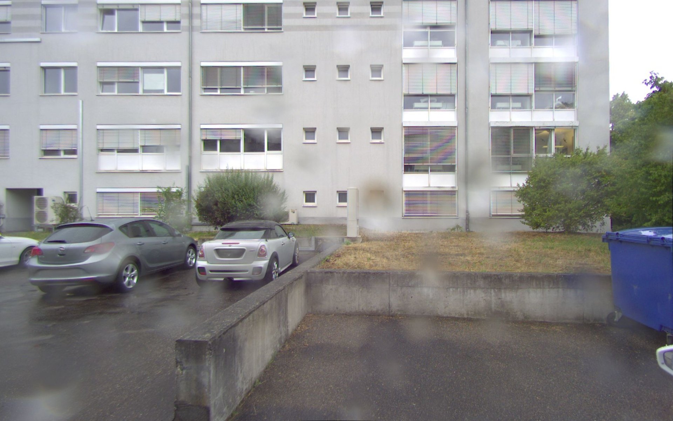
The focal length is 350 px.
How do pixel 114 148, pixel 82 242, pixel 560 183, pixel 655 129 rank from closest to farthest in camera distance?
1. pixel 82 242
2. pixel 655 129
3. pixel 560 183
4. pixel 114 148

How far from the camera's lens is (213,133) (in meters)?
17.4

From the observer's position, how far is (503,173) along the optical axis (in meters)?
17.4

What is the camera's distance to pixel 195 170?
1735 centimetres

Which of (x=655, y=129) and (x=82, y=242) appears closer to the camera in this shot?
(x=82, y=242)

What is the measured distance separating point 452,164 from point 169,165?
1431 centimetres

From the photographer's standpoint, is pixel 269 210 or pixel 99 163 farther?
pixel 99 163

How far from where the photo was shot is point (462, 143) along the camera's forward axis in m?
17.3

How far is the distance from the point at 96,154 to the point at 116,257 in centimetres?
1358

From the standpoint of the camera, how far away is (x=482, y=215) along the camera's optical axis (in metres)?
17.3

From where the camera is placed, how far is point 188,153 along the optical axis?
17262mm

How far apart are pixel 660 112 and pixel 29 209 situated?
1062 inches

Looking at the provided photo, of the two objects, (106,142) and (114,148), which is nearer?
(106,142)

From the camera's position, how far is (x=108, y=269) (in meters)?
6.63

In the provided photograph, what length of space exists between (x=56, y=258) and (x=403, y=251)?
6.88 m

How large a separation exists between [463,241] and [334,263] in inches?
224

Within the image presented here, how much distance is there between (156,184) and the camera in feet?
49.7

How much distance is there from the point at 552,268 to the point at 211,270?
20.0ft

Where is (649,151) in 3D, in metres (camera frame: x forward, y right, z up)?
(8.28, 7.45, 1.42)

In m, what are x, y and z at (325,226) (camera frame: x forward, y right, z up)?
(14.65, -0.59, -0.55)

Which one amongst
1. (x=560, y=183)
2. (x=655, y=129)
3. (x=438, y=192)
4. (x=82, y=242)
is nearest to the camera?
(x=82, y=242)

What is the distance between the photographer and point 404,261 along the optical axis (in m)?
6.19

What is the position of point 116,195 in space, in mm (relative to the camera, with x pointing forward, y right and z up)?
(17414, -11211, 866)
